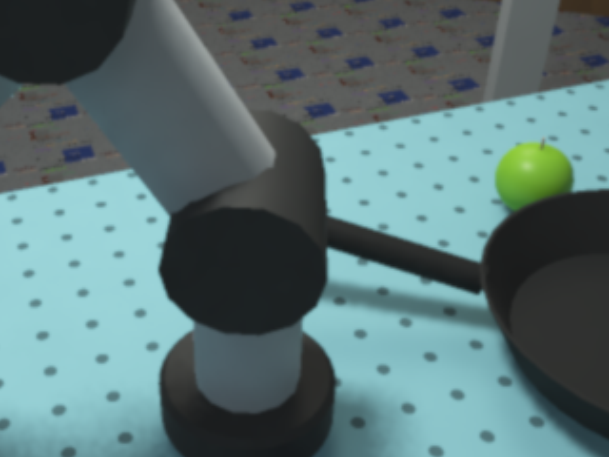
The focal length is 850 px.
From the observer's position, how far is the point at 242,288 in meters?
0.41

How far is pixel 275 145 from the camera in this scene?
1.406 ft

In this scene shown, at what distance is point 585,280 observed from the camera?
64.3cm

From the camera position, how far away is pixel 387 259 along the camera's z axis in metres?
0.59

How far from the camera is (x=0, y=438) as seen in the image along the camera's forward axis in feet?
1.66

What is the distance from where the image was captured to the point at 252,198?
0.39 meters

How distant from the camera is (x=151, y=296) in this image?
612 millimetres

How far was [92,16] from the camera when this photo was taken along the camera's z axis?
1.073 feet
